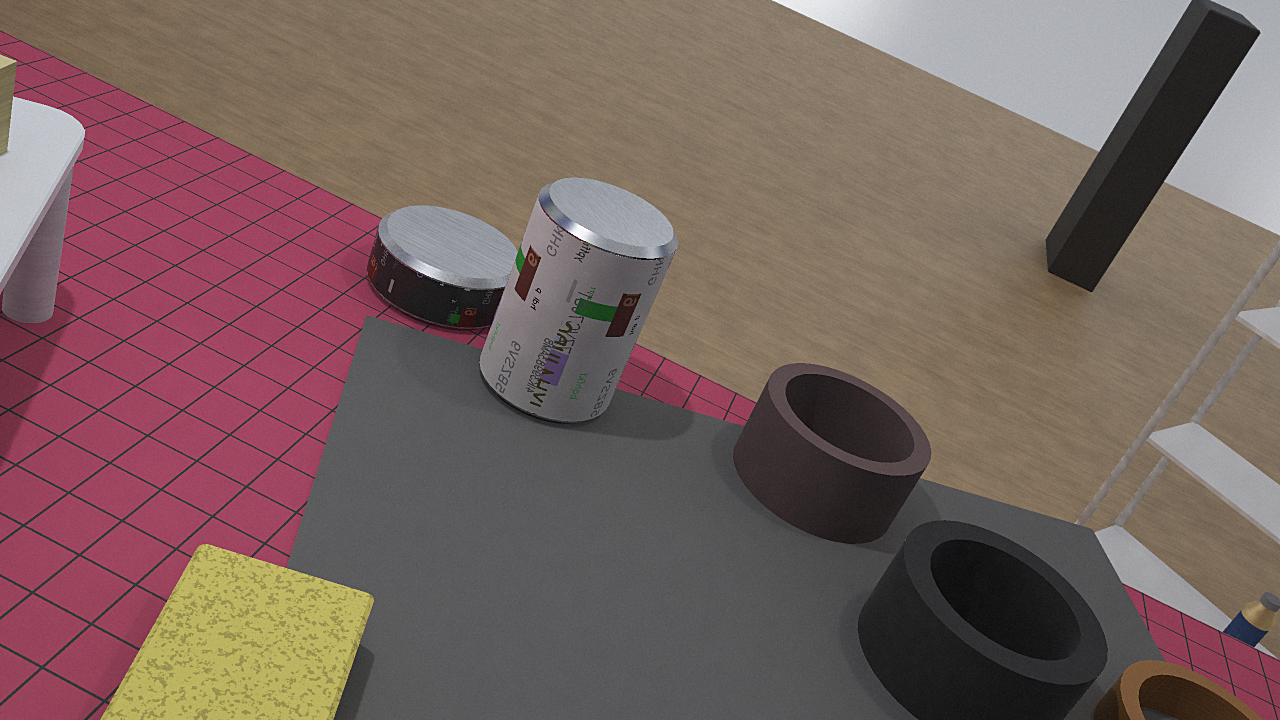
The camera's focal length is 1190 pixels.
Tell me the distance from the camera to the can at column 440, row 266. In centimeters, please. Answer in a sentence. It's 64.4cm away.
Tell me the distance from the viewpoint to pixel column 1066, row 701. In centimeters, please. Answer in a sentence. I'd estimate 52.2cm.
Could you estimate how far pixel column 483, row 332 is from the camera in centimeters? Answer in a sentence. Its depth is about 67.3cm.
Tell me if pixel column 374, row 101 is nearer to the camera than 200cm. No
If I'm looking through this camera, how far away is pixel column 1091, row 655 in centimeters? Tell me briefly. 53.7cm.
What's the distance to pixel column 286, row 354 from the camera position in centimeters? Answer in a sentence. The camera is 58.8cm from pixel column 286, row 354.
